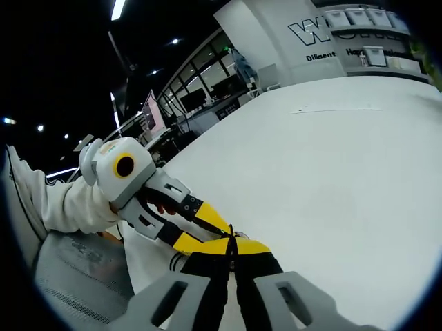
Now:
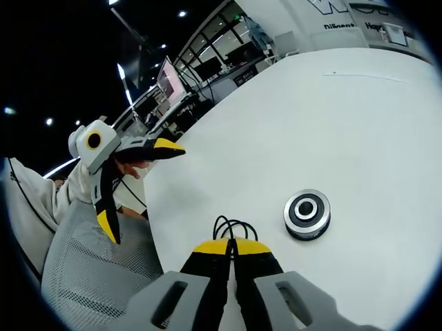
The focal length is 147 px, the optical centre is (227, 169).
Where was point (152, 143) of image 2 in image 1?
moved
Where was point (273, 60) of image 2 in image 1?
[255, 93]
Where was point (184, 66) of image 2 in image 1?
[172, 95]
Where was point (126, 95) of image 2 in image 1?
[114, 117]
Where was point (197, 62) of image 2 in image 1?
[184, 92]
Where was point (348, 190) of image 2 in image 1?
[280, 234]
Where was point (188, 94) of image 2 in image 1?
[168, 129]
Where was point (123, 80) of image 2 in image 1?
[113, 101]
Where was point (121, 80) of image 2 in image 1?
[111, 101]
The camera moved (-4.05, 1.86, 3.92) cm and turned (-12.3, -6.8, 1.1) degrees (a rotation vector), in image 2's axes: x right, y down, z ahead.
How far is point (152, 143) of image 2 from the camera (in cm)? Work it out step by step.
In image 1: it moved, so can't triangulate
Depth ~ 19.6 cm
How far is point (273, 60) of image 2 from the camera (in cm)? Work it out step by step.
In image 1: (255, 93)
Lens distortion: too large to triangulate
Depth ~ 174.1 cm
